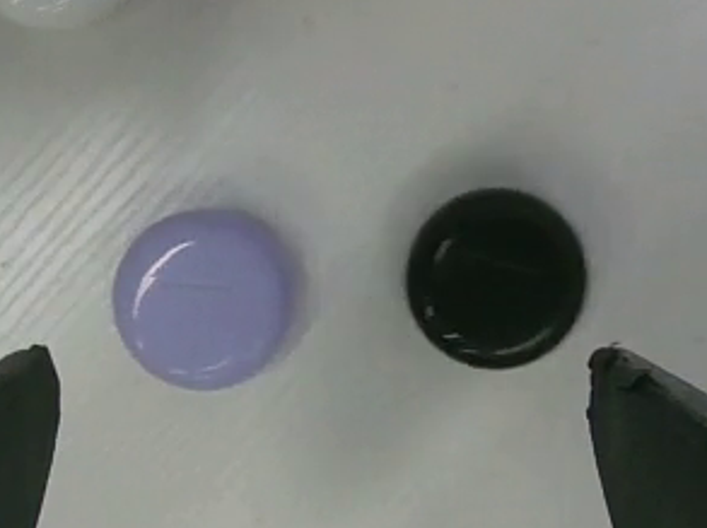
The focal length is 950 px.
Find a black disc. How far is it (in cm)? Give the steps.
Position in the image: (500, 276)
Edges: (406, 278), (585, 278)
Apparent size = 585 - 406 = 179 px
Real size ~ 4.7 cm
Depth = focal length * real size / apparent size = 950 * 4.7 / 179 = 24.9 cm
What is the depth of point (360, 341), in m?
0.268
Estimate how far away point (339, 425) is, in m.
0.270
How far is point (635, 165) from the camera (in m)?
0.263
